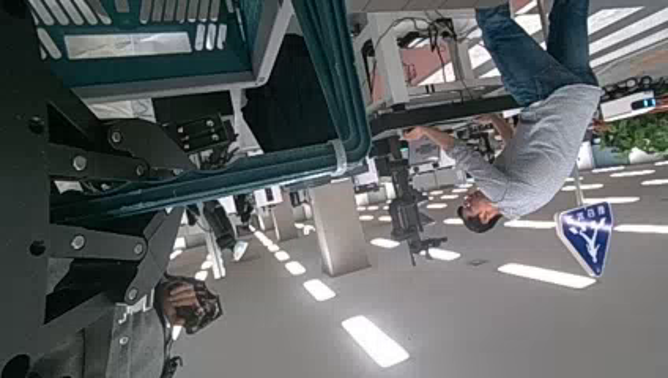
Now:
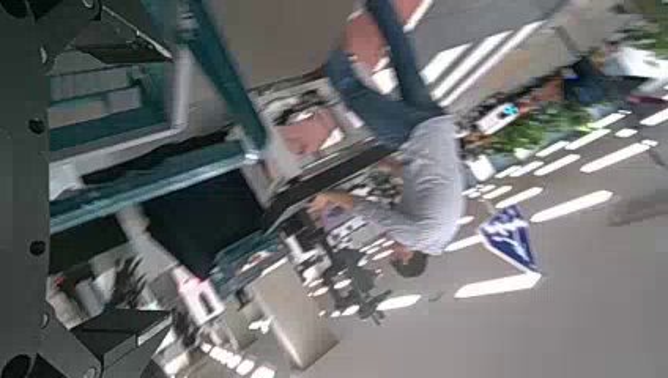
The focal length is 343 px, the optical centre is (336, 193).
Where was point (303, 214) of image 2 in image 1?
[393, 141]
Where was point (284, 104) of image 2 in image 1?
[411, 26]
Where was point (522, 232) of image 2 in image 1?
[601, 234]
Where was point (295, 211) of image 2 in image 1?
[388, 136]
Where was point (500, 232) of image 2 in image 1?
[579, 226]
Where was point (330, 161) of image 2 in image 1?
[437, 98]
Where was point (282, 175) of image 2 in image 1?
[389, 98]
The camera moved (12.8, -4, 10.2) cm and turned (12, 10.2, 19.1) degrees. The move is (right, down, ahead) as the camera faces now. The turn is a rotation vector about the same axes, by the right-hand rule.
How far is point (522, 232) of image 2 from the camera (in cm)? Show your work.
Match in image 1: (601, 234)
Lens distortion: small
With the camera's turn undone = (601, 234) rotated by (-12, -10.2, -19.1) degrees = (529, 226)
Parallax in x = 529 - 522 = 7 px, too small to triangulate
Depth ≈ 250.8 cm
